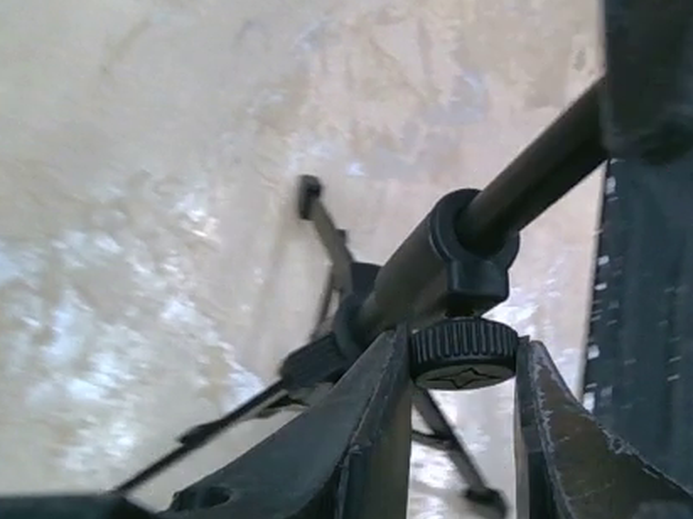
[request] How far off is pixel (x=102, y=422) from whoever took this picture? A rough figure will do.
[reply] Approximately 11in.
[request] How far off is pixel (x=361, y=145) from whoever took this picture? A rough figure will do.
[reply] Approximately 14in.
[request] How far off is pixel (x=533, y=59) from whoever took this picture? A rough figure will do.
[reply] Approximately 15in.
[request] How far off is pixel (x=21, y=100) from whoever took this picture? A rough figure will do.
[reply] Approximately 13in.
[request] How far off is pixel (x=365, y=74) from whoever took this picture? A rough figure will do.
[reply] Approximately 14in.
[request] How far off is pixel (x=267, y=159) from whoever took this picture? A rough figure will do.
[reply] Approximately 13in.
